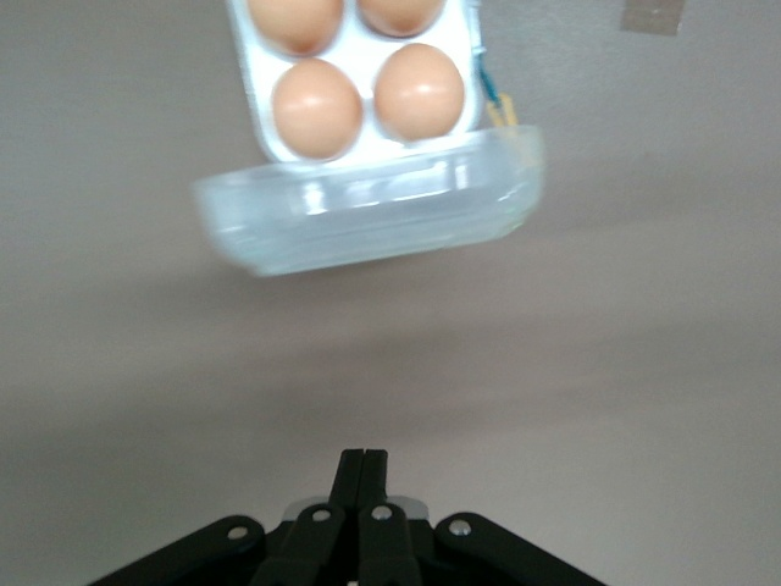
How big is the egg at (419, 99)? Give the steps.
True span ≈ 3.8 cm
Edge pixels: (419, 44), (419, 138)
Span in the image = 138 - 44 = 94 px
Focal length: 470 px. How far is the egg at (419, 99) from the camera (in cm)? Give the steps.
Distance = focal length * true span / span in the image = 470 * 3.8 / 94 = 19.0 cm
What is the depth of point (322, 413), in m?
0.290
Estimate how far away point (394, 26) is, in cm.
19.8
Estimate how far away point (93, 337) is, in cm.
27.6
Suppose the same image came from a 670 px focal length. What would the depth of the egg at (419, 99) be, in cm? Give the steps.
Distance = focal length * true span / span in the image = 670 * 3.8 / 94 = 27.1 cm
